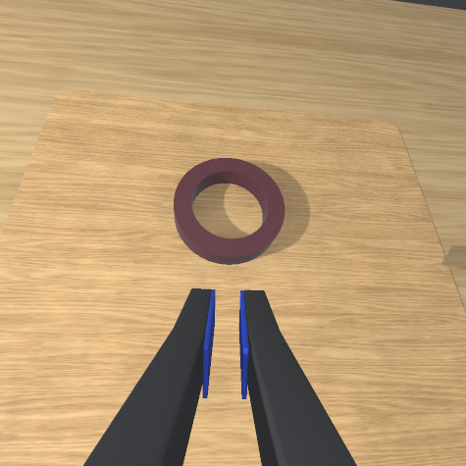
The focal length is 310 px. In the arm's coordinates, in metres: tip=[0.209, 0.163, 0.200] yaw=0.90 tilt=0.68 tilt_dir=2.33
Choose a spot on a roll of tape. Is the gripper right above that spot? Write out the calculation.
Roll of tape: at (235, 177)
Going straight down, the gripper lands at: (204, 342)
Gap right in the image ≈ 0.021 m
Gap up in the image ≈ 0.161 m
Image right, in the arm's axes = (cos(yaw), sin(yaw)) = (cos(0.90), sin(0.90)) = (0.622, 0.783)
Image up, in the arm's axes = (-sin(yaw), cos(yaw)) = (-0.783, 0.622)
Move = gap right · image right + gap up · image up = 0.021 · (0.622, 0.783) + 0.161 · (-0.783, 0.622) = (-0.113, 0.117) m
Target = tip + move = (0.209, 0.163) + (-0.113, 0.117) = (0.096, 0.280) m
Length of the move = √((-0.113)² + 0.117²) = 0.163 m
Lined up (within 0.02 m)? 0.163 ≥ 0.02, so no
